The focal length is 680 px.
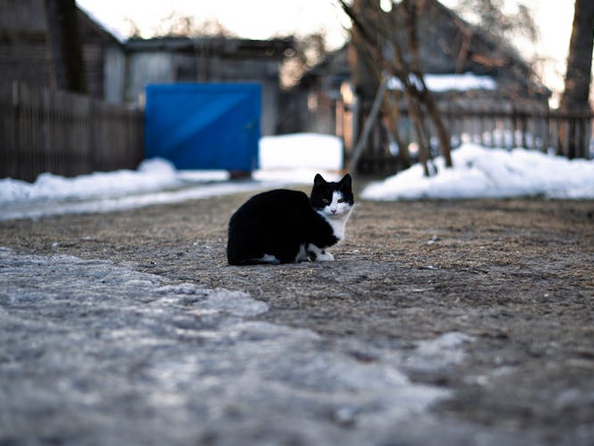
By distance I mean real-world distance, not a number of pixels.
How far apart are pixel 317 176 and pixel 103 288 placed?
5.47ft

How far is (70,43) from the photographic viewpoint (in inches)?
569

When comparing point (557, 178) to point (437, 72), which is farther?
point (437, 72)

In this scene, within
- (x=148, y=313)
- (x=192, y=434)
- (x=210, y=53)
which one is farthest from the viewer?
(x=210, y=53)

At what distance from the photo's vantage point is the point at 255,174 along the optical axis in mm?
18280

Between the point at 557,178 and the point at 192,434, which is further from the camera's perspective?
the point at 557,178

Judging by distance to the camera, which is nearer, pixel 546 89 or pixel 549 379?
pixel 549 379

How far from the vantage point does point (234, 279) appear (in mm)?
3900

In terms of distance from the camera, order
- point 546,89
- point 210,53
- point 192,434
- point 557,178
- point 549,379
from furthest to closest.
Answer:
1. point 210,53
2. point 546,89
3. point 557,178
4. point 549,379
5. point 192,434

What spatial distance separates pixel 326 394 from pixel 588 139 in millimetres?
16492

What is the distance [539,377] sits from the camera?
7.53ft

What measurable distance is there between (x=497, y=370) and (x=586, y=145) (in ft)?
52.3

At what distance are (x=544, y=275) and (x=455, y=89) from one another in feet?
69.6

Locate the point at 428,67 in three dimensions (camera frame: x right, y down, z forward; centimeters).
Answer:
(647, -768, 3387)

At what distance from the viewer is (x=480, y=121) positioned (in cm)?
1702

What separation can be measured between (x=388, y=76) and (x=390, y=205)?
336 cm

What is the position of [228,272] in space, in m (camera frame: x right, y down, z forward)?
(-0.42, 0.30, 4.15)

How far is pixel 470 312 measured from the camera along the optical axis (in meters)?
3.22

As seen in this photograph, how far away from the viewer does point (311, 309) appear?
3.23 m

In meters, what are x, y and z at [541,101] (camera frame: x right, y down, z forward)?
(9.46, -4.69, 26.68)

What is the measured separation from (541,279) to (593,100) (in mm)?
18152

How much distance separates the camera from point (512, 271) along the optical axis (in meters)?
4.37

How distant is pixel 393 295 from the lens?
11.7 feet
